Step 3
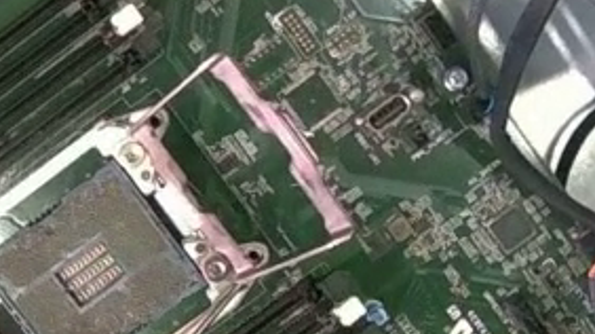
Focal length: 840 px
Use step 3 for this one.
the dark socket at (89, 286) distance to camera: 0.279 metres
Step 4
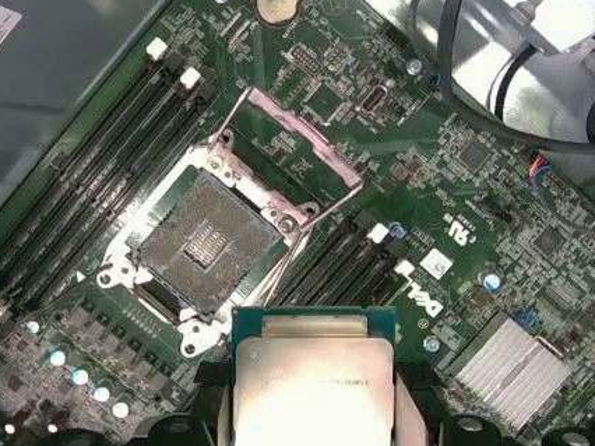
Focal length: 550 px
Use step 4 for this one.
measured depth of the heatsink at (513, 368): 0.277 metres
